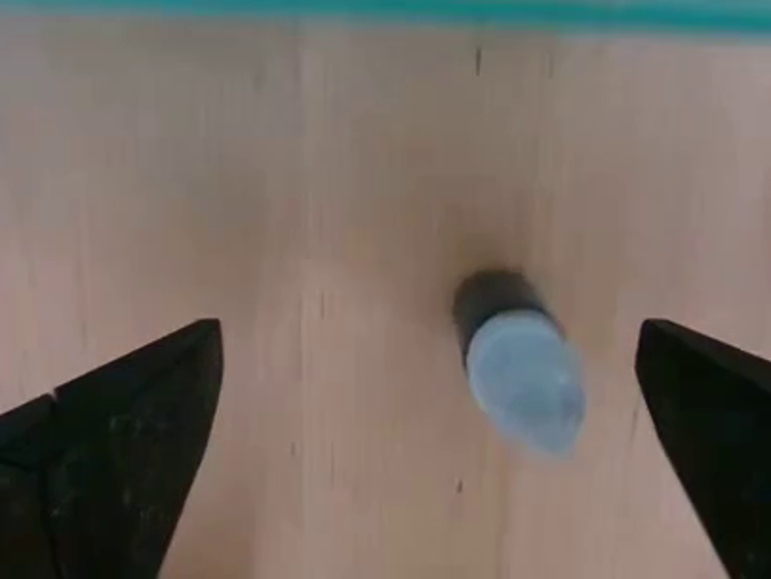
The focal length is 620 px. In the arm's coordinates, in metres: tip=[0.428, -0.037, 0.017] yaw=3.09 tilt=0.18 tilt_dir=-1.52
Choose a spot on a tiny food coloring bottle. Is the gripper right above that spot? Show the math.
Tiny food coloring bottle: pixel (516, 368)
Going straight down, the gripper lands at: (430, 315)
Offset right in the image: about 0.012 m
Offset up in the image: about 0.002 m
Image right, in the arm's axes = (cos(yaw), sin(yaw)) = (cos(3.09), sin(3.09)) = (-0.999, 0.052)
Image up, in the arm's axes = (-sin(yaw), cos(yaw)) = (-0.052, -0.999)
Move = offset right * image right + offset up * image up = 0.012 * (-0.999, 0.052) + 0.002 * (-0.052, -0.999) = (-0.012, -0.001) m
New position = tip + move = (0.428, -0.037) + (-0.012, -0.001) = (0.416, -0.038) m
Distance to move = sqrt((-0.012)^2 + (-0.001)^2) = 0.012 m
Lined up (within 0.02 m)? 0.012 < 0.02, so yes
